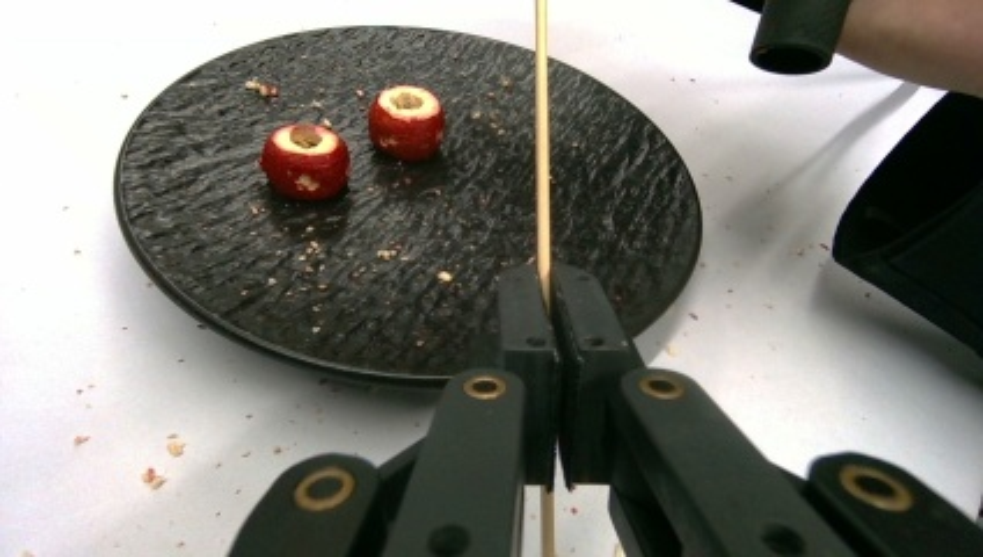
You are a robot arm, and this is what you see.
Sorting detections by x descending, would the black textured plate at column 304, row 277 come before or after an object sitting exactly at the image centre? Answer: after
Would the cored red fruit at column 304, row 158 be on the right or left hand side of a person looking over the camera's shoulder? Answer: left
